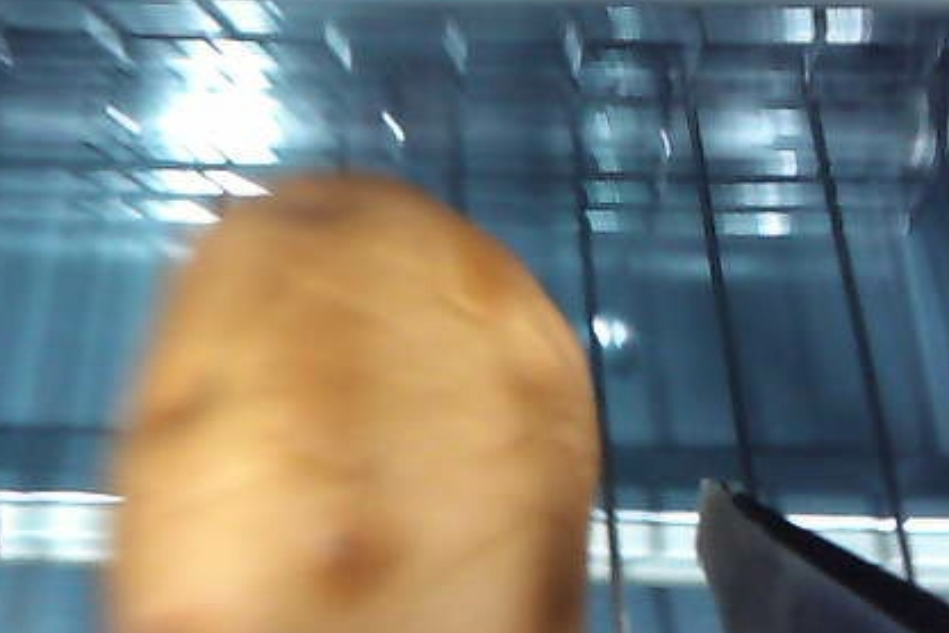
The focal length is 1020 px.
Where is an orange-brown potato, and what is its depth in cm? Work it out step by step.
Location: (358, 477)
Edges: (120, 509), (585, 520)
Size in the image = sqrt((585 - 120)^2 + (520 - 509)^2) = 465 px
True size ≈ 5.5 cm
Depth = focal length * true size / size in the image = 1020 * 5.5 / 465 = 12.1 cm
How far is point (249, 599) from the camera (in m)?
0.107
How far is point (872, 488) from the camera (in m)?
0.213
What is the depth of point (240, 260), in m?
0.132
